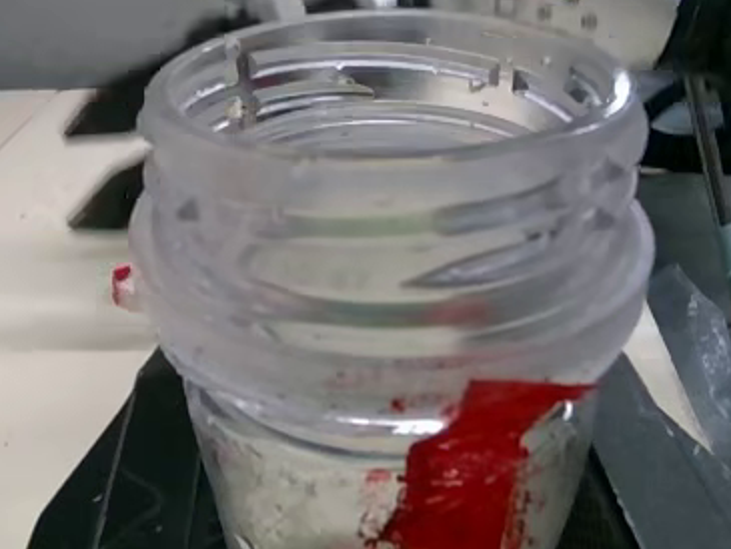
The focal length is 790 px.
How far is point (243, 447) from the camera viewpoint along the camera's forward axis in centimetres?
6.2

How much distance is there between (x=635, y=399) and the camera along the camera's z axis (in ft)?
0.233

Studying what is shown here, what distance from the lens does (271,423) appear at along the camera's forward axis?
0.198ft

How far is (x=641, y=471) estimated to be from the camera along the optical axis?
6.4 cm

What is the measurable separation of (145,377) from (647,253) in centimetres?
4.5

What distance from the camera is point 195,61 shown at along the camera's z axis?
0.242 ft

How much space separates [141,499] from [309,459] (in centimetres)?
1.4

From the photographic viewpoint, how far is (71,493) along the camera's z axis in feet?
0.204

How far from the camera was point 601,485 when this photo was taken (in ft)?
0.210

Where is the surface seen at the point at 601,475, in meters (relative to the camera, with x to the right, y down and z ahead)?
(0.019, 0.016, 0.064)

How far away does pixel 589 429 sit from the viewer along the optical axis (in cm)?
6.5

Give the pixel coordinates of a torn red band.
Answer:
(459, 513)

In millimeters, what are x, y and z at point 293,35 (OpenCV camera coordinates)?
(-8, -25, 81)
